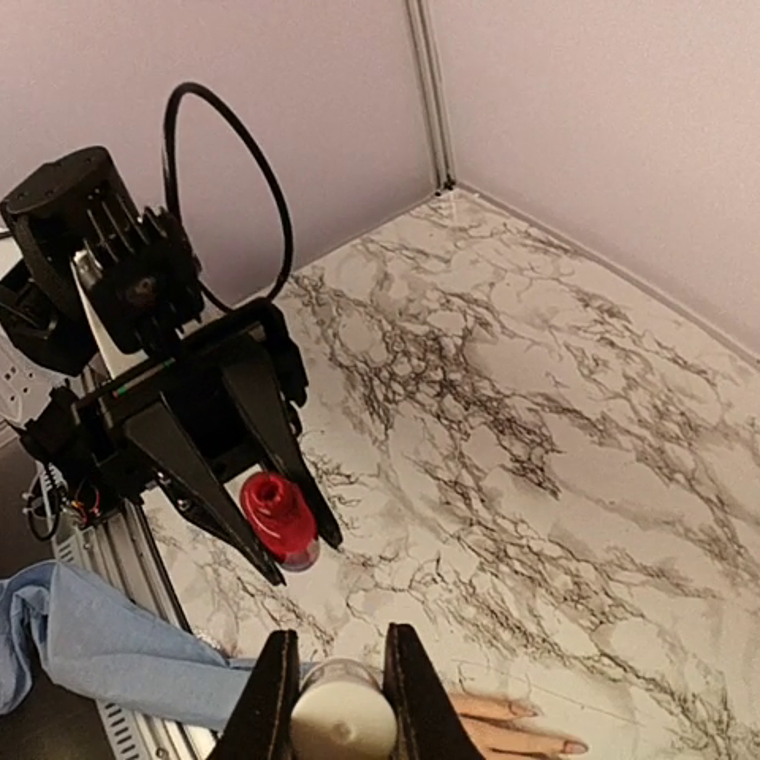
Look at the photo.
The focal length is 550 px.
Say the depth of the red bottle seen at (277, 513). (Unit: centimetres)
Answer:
~16.8 centimetres
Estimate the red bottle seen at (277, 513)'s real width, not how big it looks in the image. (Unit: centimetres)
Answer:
~1.8 centimetres
